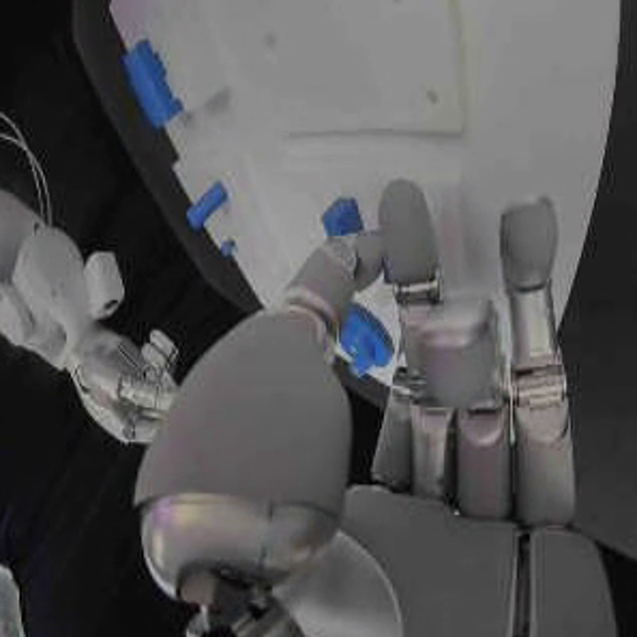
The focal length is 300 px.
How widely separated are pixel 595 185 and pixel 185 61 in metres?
0.24

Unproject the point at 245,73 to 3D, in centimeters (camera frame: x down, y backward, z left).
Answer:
(-11.0, -14.2, 4.4)

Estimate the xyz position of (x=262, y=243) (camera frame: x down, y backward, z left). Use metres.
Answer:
(-0.054, -0.262, 0.051)

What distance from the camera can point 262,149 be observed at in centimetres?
17.9

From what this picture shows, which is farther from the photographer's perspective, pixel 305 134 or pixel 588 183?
pixel 305 134

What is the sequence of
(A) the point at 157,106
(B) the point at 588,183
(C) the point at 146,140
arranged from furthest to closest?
(C) the point at 146,140 → (A) the point at 157,106 → (B) the point at 588,183

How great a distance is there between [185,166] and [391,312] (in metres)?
0.24

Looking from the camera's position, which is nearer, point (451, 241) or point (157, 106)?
point (451, 241)

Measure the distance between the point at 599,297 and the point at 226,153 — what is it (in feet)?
0.82

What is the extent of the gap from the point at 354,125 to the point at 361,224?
1.78 inches

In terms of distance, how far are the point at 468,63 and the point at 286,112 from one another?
0.10 metres

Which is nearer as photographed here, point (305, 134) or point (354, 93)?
point (354, 93)

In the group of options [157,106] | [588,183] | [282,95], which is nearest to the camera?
[588,183]

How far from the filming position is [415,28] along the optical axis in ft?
0.24

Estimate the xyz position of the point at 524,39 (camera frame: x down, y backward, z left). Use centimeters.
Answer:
(-7.1, -5.9, -6.0)

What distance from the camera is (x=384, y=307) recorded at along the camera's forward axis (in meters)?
0.21

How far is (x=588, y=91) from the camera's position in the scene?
0.05 m

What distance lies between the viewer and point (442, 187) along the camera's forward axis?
0.368ft

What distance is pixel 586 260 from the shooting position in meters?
0.09

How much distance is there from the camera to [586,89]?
54 mm

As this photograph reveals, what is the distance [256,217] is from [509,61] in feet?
0.68

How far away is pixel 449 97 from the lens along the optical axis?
8.2 centimetres

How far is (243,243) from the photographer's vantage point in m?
0.29
